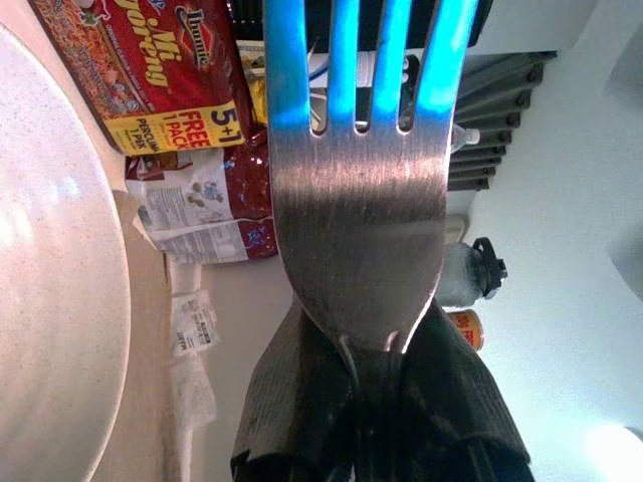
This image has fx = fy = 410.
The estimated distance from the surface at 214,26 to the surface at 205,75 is 3.8 cm.
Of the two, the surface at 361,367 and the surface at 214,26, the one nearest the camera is the surface at 361,367.
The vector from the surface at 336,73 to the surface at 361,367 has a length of 4.9 cm.
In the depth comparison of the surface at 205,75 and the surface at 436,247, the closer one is the surface at 436,247.
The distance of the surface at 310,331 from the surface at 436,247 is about 2.6 cm.
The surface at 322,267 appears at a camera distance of 7.0 cm.
